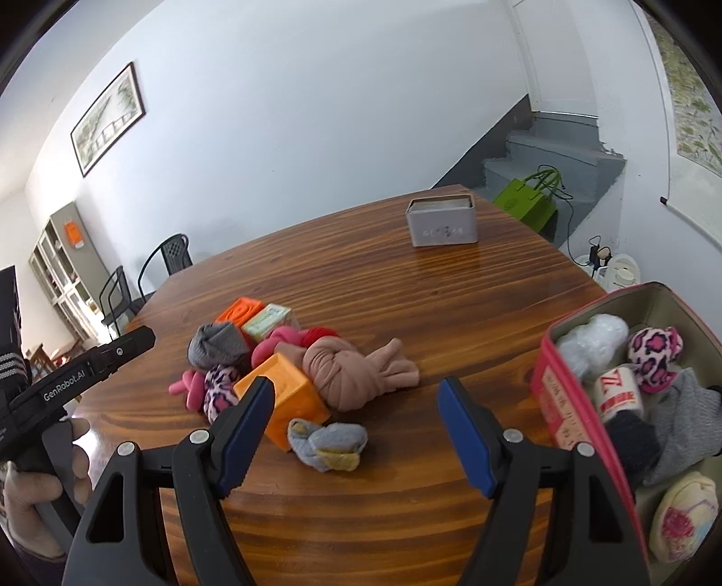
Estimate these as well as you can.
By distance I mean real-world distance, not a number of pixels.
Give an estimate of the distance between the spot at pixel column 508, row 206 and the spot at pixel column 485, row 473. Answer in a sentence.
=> The segment joining the spot at pixel column 508, row 206 and the spot at pixel column 485, row 473 has a length of 48.2 inches.
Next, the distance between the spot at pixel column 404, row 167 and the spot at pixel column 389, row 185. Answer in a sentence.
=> As the crow flies, the spot at pixel column 404, row 167 to the spot at pixel column 389, row 185 is 6.6 inches.
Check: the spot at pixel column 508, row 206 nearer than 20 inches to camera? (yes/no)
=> no
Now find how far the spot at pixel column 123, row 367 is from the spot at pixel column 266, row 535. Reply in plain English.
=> Straight-line distance, the spot at pixel column 266, row 535 to the spot at pixel column 123, row 367: 19.5 inches.
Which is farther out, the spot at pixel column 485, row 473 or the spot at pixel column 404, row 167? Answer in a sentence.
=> Between the spot at pixel column 485, row 473 and the spot at pixel column 404, row 167, the greater distance from the camera belongs to the spot at pixel column 404, row 167.
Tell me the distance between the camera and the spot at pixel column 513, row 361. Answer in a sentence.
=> Relative to the camera, the spot at pixel column 513, row 361 sits at a depth of 8.5 inches.
